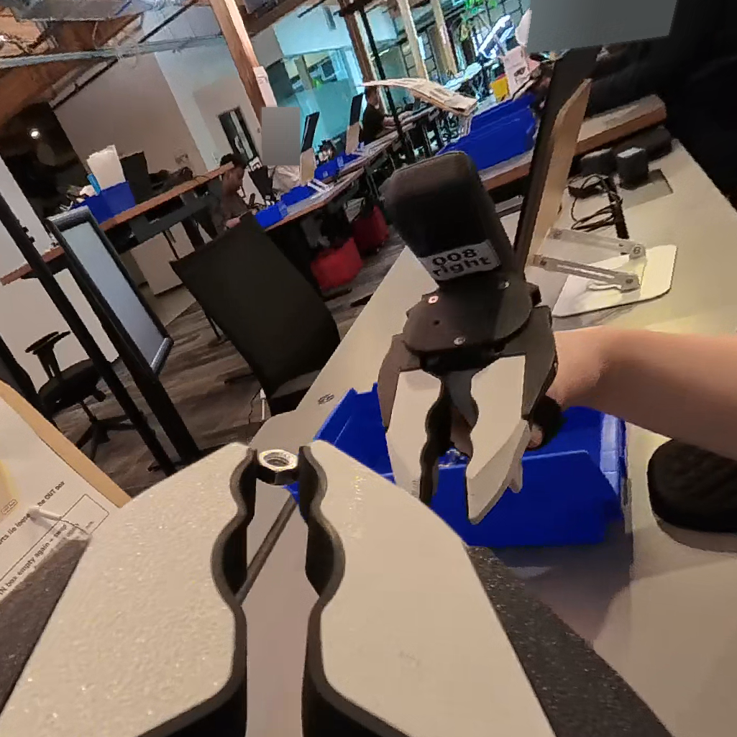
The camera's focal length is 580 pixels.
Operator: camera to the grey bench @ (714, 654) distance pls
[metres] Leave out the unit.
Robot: 0.381
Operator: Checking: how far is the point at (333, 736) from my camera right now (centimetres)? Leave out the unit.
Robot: 6.4
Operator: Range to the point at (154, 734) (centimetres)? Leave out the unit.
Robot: 5.5
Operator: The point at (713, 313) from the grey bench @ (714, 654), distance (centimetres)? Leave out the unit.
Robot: 53.5
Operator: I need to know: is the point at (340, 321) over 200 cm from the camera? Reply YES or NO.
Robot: YES.
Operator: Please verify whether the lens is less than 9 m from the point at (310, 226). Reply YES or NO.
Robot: YES.
